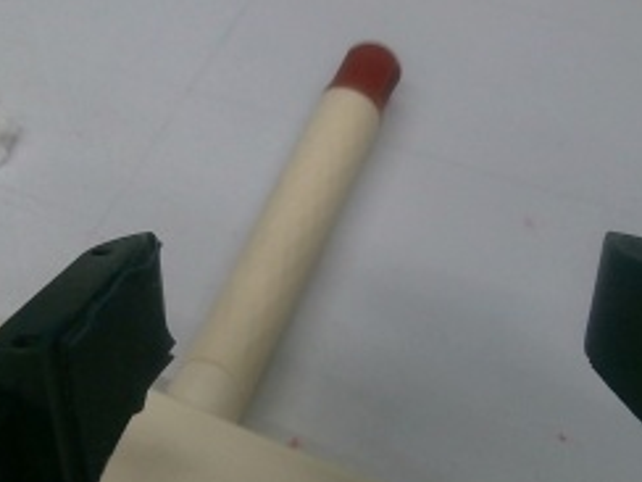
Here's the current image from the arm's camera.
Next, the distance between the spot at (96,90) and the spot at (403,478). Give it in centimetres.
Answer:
about 17.7 centimetres
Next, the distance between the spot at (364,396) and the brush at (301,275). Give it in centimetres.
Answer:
about 4.0 centimetres
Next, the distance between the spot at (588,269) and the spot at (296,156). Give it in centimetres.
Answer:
about 10.3 centimetres
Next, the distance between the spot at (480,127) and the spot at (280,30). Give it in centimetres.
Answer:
about 9.4 centimetres
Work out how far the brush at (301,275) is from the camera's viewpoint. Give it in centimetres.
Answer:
about 17.4 centimetres
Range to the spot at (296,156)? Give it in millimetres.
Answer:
about 192 millimetres
